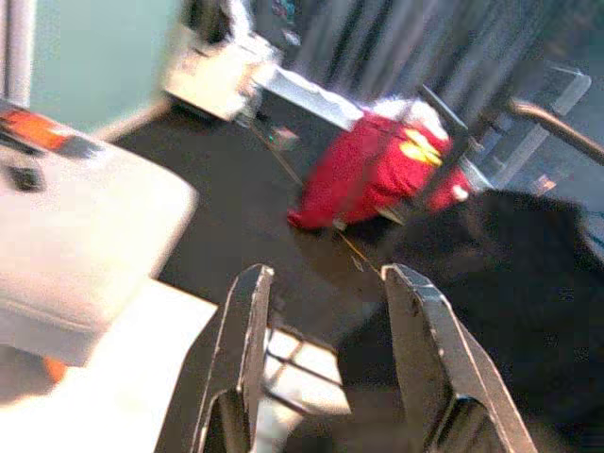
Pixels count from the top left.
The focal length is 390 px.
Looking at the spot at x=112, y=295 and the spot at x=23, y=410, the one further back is the spot at x=23, y=410.
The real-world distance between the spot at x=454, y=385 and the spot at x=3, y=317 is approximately 787 mm.
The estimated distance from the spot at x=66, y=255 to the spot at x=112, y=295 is 111 mm.
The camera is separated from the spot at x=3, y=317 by 636 mm.
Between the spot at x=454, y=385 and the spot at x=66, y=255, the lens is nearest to the spot at x=454, y=385.
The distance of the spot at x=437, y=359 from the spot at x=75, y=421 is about 970 mm.
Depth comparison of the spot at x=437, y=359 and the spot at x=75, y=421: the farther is the spot at x=75, y=421.
